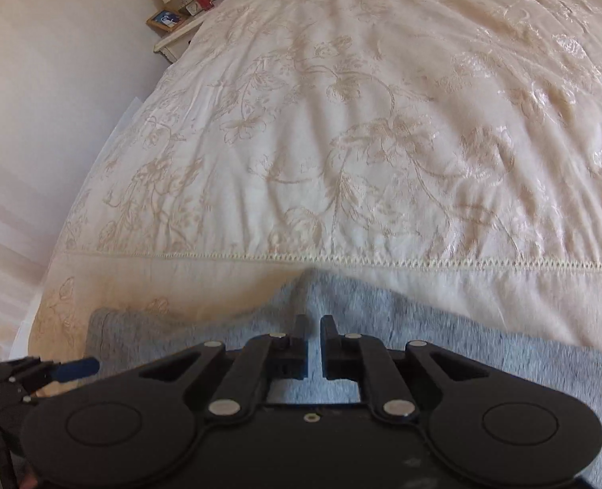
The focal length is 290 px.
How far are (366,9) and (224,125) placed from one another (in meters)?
0.325

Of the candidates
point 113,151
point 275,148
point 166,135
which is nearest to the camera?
point 275,148

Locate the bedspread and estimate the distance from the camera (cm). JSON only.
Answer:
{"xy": [346, 147], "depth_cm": 26.8}

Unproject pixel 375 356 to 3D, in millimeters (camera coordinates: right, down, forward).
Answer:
(22, 33, 83)

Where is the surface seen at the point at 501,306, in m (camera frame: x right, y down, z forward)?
(0.132, 0.041, 0.162)

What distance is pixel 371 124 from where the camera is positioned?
26.7 centimetres

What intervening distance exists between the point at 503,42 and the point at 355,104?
0.230 meters

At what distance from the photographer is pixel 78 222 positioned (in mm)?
470

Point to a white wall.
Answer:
(46,108)

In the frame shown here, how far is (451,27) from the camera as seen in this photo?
11.39 inches

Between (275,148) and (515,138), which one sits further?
(275,148)

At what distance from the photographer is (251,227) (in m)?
0.275

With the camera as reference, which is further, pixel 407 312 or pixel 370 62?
pixel 370 62

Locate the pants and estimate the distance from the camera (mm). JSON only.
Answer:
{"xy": [460, 333], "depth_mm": 145}

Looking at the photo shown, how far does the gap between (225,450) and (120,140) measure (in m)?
0.714

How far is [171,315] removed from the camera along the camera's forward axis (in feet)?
0.912

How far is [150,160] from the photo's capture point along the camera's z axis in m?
0.424

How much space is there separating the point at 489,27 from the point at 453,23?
5.4cm

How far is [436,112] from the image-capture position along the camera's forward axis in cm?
24.3

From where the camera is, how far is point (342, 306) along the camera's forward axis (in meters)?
0.170
